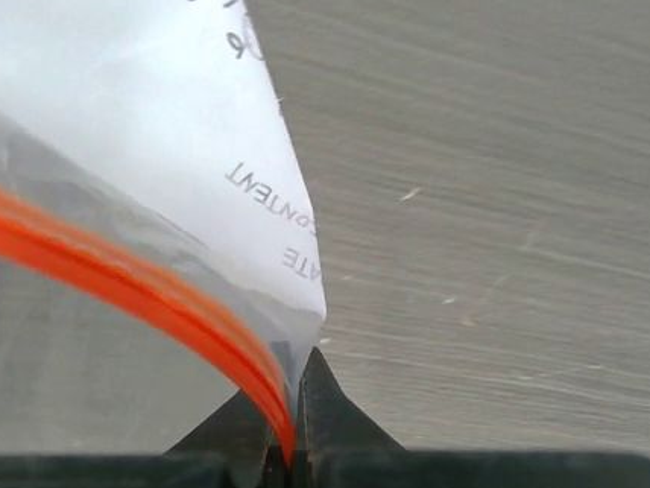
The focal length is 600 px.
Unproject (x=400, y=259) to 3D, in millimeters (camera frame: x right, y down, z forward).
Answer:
(47, 10, 378)

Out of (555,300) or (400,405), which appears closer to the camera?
(400,405)

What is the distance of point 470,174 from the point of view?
1.344ft

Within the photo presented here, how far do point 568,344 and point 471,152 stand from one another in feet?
0.47

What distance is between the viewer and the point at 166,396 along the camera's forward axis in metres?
0.32

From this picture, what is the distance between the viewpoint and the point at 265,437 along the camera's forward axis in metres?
0.09

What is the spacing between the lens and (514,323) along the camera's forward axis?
39.1cm

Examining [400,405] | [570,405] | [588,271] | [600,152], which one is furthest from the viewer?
[600,152]

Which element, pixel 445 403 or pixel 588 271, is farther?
pixel 588 271

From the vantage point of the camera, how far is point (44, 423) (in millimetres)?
294

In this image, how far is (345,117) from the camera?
0.39 metres

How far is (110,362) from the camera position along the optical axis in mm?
311

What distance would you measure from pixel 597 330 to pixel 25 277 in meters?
0.36

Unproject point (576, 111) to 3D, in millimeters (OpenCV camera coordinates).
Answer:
(184, -96, 451)

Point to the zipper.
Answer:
(50, 242)

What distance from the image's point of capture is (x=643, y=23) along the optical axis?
49.5 cm

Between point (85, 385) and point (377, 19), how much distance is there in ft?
0.99

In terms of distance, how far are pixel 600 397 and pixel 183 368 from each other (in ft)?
0.90
